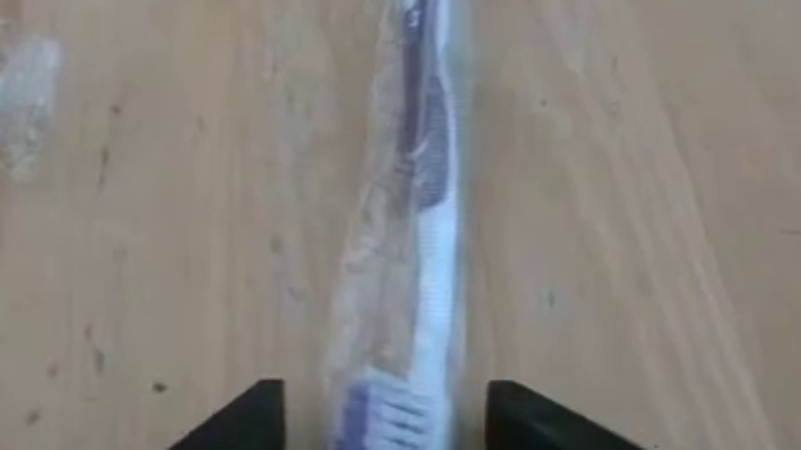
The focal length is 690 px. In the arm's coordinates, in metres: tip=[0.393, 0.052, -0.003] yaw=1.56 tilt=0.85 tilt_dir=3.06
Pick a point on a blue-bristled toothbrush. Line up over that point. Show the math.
Blue-bristled toothbrush: at (396, 421)
Going straight down, the gripper lands at: (383, 404)
Error right in the picture ≈ 0.001 m
Error up in the picture ≈ -0.003 m
Picture right, in the arm's axes = (cos(yaw), sin(yaw)) = (cos(1.56), sin(1.56)) = (0.011, 1.000)
Picture up, in the arm's axes = (-sin(yaw), cos(yaw)) = (-1.000, 0.011)
Move = error right × picture right + error up × picture up = 0.001 × (0.011, 1.000) + (-0.003) × (-1.000, 0.011) = (0.003, 0.001) m
Target = tip + move = (0.393, 0.052) + (0.003, 0.001) = (0.396, 0.053) m
Length of the move = √(0.003² + 0.001²) = 0.003 m
Lined up to begin with (within 0.02 m)? 0.003 < 0.02, so yes
